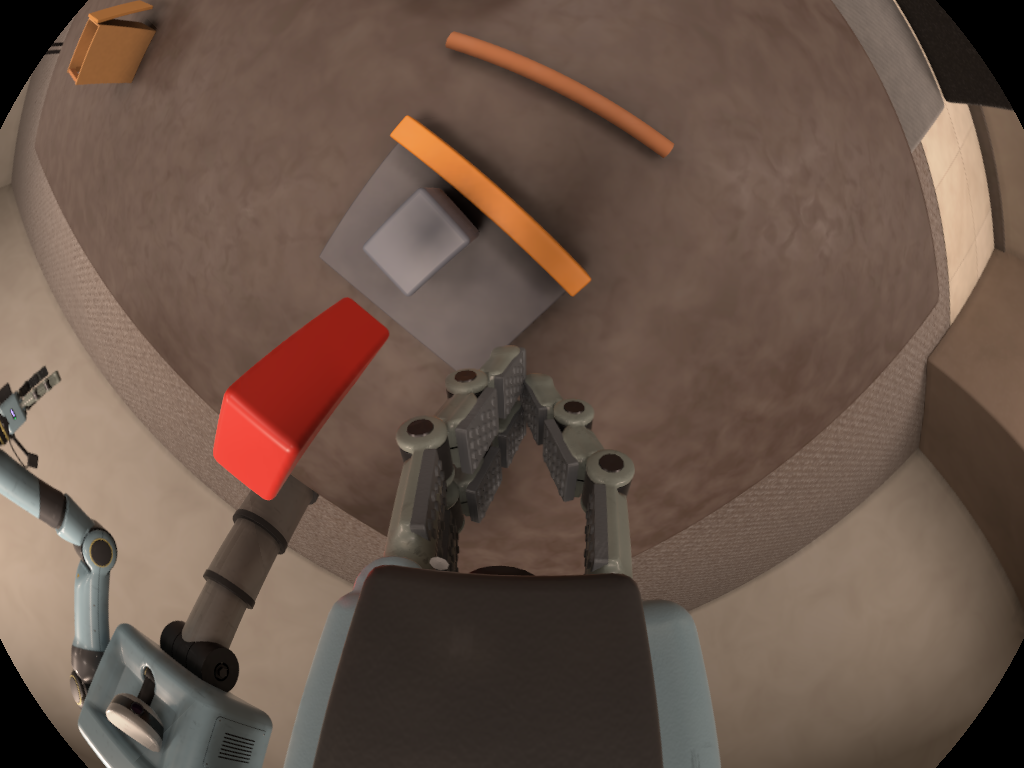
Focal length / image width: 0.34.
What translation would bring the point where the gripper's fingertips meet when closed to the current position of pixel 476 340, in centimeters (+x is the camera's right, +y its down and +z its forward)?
(-3.5, -4.4, 14.5)

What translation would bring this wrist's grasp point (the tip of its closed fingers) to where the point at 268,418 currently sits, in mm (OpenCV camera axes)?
(-60, 1, -81)

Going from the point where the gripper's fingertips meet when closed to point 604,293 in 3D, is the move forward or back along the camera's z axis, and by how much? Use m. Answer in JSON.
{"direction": "forward", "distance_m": 0.130}

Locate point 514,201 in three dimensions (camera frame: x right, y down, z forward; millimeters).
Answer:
(2, -130, 221)

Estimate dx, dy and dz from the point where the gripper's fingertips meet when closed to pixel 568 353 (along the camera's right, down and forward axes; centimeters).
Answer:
(4.6, -3.4, 16.0)

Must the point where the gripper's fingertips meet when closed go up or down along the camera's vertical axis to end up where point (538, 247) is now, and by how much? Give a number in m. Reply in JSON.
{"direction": "up", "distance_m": 0.102}

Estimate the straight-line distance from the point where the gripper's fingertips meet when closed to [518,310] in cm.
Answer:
14.5

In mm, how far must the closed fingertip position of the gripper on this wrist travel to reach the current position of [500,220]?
139

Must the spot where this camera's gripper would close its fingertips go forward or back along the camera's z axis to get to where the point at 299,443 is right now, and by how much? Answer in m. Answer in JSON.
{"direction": "back", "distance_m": 0.077}

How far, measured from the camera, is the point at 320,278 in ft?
0.902

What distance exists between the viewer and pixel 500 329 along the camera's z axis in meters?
0.284

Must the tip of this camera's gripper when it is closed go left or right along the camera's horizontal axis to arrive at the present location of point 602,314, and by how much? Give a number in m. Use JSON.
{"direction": "right", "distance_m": 0.073}

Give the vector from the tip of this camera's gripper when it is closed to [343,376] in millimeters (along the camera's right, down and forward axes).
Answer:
(-53, -9, -54)

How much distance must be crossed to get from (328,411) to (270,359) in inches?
0.84

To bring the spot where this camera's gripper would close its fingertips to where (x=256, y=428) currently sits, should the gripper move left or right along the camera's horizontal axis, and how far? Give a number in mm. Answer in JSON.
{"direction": "left", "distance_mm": 63}

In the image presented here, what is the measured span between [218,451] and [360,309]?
7.1cm

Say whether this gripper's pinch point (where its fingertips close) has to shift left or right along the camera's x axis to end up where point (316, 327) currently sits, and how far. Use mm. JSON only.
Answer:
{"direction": "left", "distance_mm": 65}

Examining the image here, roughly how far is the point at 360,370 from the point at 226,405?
4.6 centimetres

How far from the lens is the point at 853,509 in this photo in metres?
1.664

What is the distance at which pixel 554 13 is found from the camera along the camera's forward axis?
15.2 centimetres
